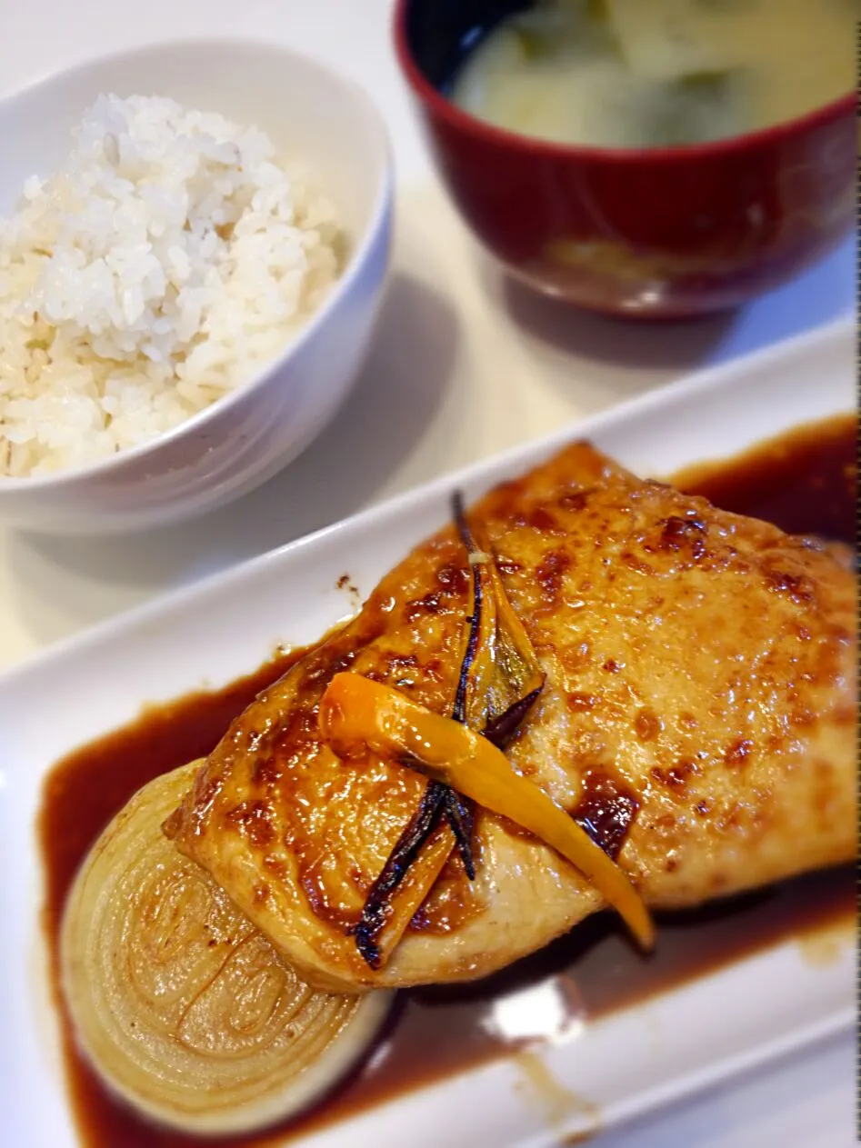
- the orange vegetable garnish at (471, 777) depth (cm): 24.5
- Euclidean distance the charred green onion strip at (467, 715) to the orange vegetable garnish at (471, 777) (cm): 1.2
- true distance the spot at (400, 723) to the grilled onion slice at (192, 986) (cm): 6.9
